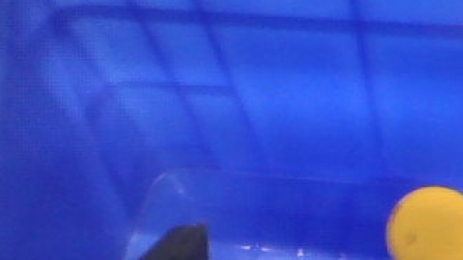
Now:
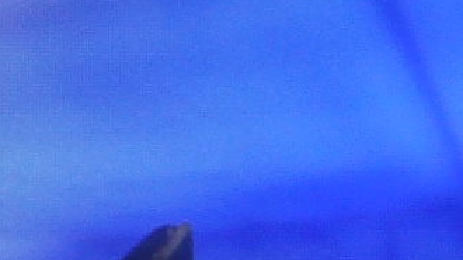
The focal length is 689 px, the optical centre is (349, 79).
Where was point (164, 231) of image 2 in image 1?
on the gripper
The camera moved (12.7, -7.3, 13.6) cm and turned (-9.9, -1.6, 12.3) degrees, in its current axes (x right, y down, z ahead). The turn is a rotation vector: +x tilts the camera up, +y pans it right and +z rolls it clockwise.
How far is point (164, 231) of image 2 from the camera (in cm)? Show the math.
In image 1: it moves with the camera, so can't triangulate
Depth by eye ~ 10.8 cm
